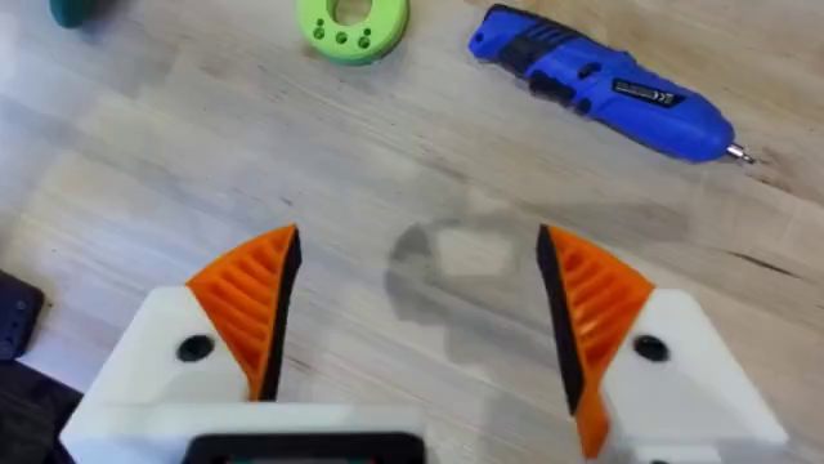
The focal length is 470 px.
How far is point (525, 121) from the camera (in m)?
0.385
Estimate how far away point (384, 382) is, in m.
0.404
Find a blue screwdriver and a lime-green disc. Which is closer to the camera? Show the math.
Blue screwdriver: pixel (605, 88), depth ≈ 33.8 cm
Lime-green disc: pixel (350, 27), depth ≈ 37.7 cm
Depths: 33.8 < 37.7
Closer to the camera: blue screwdriver
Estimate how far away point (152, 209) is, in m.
0.422
